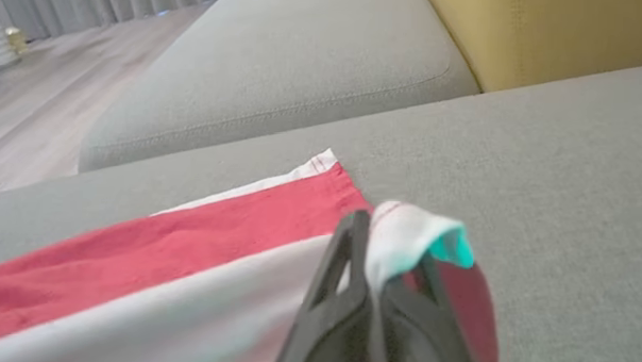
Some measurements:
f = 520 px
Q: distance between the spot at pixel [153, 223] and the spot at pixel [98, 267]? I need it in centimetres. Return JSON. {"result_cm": 4.7}
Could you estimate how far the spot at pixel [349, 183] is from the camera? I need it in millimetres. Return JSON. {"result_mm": 356}
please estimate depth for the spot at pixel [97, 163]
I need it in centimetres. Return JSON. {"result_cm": 73.3}
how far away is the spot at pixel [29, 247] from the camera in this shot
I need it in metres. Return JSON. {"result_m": 0.414}
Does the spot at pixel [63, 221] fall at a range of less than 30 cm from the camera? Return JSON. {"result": false}
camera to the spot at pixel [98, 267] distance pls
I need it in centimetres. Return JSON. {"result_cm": 30.9}
